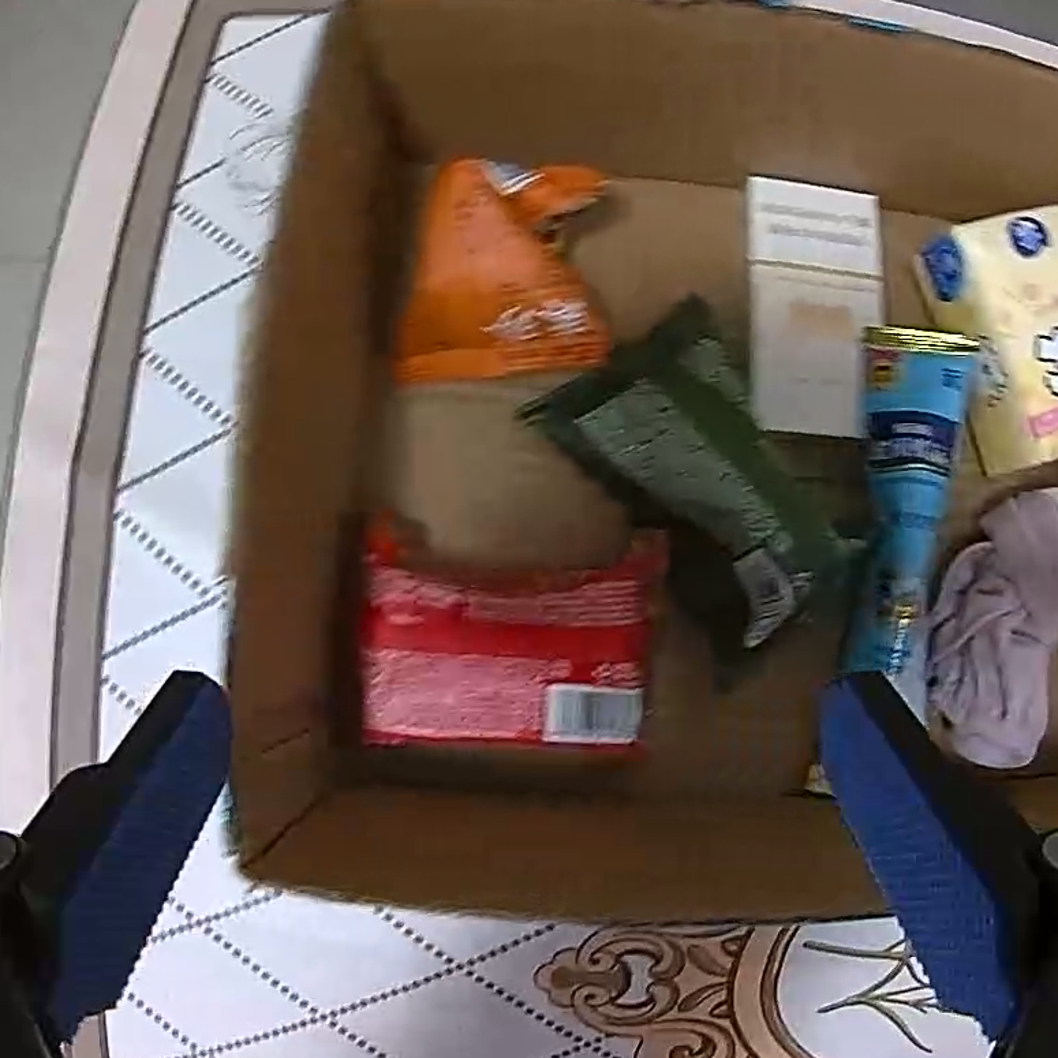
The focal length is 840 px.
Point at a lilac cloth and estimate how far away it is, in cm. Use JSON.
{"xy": [1010, 591], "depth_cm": 25.5}
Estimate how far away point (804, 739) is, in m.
0.285
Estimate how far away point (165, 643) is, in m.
0.302
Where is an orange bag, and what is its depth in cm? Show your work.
Position in the image: (496, 302)
Opposite edges: (496, 163), (503, 374)
Apparent size = √((503 - 496)² + (374 - 163)²) = 211 px
Actual size ≈ 7.2 cm
Distance from the camera = focal length · actual size / apparent size = 840 · 7.2 / 211 = 28.7 cm
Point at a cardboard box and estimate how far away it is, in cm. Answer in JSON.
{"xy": [685, 93], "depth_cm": 26.9}
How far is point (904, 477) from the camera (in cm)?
27.6
